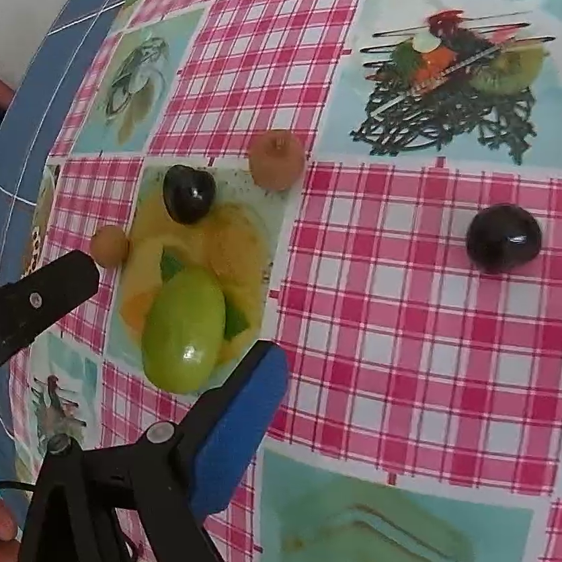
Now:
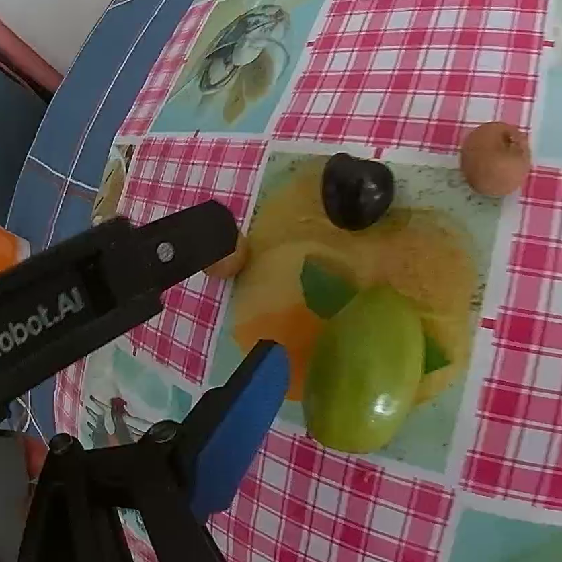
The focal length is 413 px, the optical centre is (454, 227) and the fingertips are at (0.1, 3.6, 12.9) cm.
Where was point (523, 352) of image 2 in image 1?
[298, 318]
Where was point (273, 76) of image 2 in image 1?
[153, 101]
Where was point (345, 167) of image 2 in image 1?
[177, 177]
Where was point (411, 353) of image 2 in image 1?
[210, 314]
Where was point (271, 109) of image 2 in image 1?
[149, 130]
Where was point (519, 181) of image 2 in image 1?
[298, 176]
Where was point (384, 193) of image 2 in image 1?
[205, 194]
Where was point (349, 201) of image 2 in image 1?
[180, 203]
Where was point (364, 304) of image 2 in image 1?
[178, 279]
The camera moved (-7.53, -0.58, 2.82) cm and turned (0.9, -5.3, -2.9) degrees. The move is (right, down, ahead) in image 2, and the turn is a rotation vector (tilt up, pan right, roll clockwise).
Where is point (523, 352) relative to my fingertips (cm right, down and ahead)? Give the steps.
Match in image 1: (298, 318)
Lens distortion: too large to triangulate
Estimated depth ≈ 13.6 cm
Right of the camera ≈ 2.4 cm
Down from the camera ≈ 4.3 cm
From the fingertips = (right, down, depth) - fingertips = (2.4, 4.3, 13.6) - (0.1, 3.6, 12.9) = (2.3, 0.7, 0.7) cm
Between the fingers? maybe
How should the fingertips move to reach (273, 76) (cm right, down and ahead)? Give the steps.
Match in image 1: (153, 101)
Lens distortion: too large to triangulate
Estimated depth ≈ 20.1 cm
Right of the camera ≈ -9.9 cm
Down from the camera ≈ -8.4 cm
From the fingertips = (right, down, depth) - fingertips = (-9.9, -8.4, 20.1) - (0.1, 3.6, 12.9) = (-10.0, -12.0, 7.2) cm
Between the fingers? no
